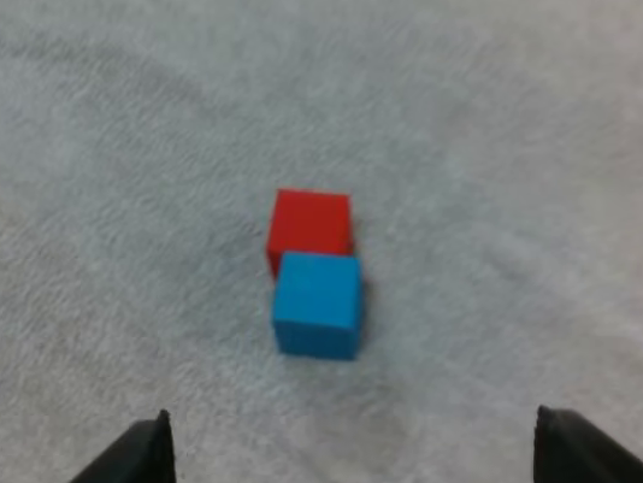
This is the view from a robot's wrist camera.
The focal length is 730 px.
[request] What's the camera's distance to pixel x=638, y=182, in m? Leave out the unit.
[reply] 0.418
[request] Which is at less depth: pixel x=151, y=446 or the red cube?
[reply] pixel x=151, y=446
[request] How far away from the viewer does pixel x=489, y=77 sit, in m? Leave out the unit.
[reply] 0.467
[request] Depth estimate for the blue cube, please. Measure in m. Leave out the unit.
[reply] 0.336
